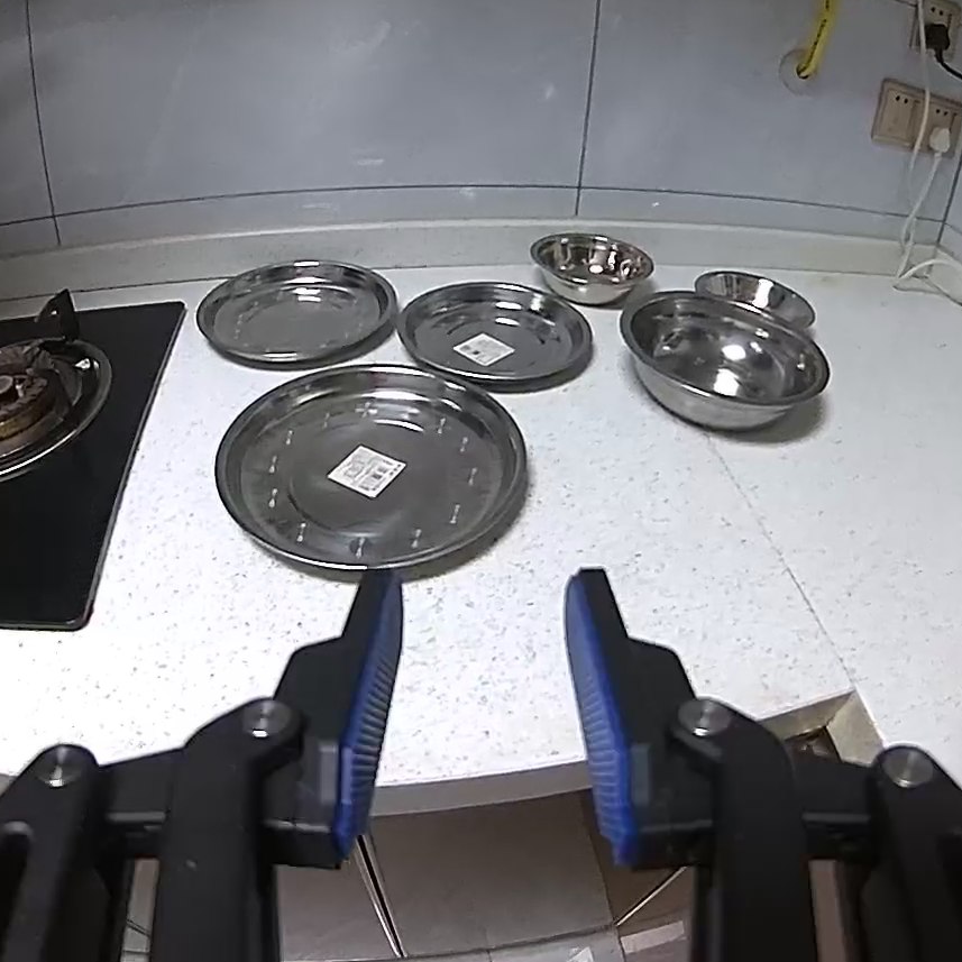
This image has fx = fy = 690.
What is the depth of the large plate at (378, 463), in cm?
44.5
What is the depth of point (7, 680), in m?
0.28
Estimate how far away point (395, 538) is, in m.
0.40
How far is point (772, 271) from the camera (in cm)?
78.4
